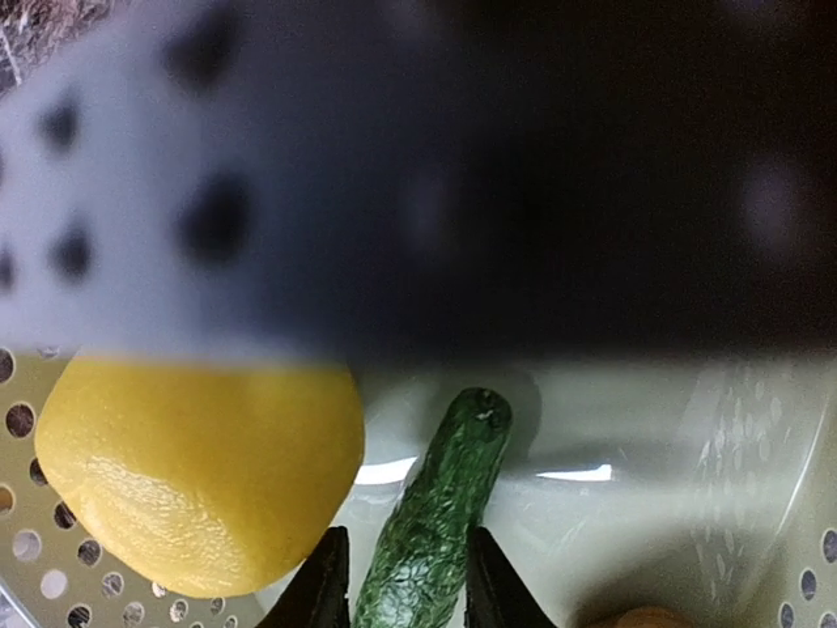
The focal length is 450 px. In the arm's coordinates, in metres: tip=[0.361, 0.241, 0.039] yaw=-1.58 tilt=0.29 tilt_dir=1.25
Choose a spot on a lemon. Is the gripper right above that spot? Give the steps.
Lemon: at (195, 471)
Going straight down, the gripper lands at: (408, 542)
Error right in the image ≈ -0.032 m
Error up in the image ≈ 0.031 m
Image right, in the arm's axes = (cos(yaw), sin(yaw)) = (cos(-1.58), sin(-1.58)) = (-0.009, -1.000)
Image up, in the arm's axes = (-sin(yaw), cos(yaw)) = (1.000, -0.009)
Move = error right · image right + error up · image up = -0.032 · (-0.009, -1.000) + 0.031 · (1.000, -0.009) = (0.031, 0.032) m
Target = tip + move = (0.361, 0.241) + (0.031, 0.032) = (0.392, 0.273) m
Distance to move = √(0.031² + 0.032²) = 0.045 m
Lined up (within 0.02 m)? 0.045 ≥ 0.02, so no
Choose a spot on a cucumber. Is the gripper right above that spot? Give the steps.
Cucumber: at (432, 512)
Going straight down, the gripper lands at: (408, 542)
Error right in the image ≈ 0.005 m
Error up in the image ≈ 0.010 m
Image right, in the arm's axes = (cos(yaw), sin(yaw)) = (cos(-1.58), sin(-1.58)) = (-0.009, -1.000)
Image up, in the arm's axes = (-sin(yaw), cos(yaw)) = (1.000, -0.009)
Move = error right · image right + error up · image up = 0.005 · (-0.009, -1.000) + 0.010 · (1.000, -0.009) = (0.010, -0.005) m
Target = tip + move = (0.361, 0.241) + (0.010, -0.005) = (0.371, 0.236) m
Distance to move = √(0.010² + (-0.005)²) = 0.011 m
Lined up (within 0.02 m)? 0.011 < 0.02, so yes
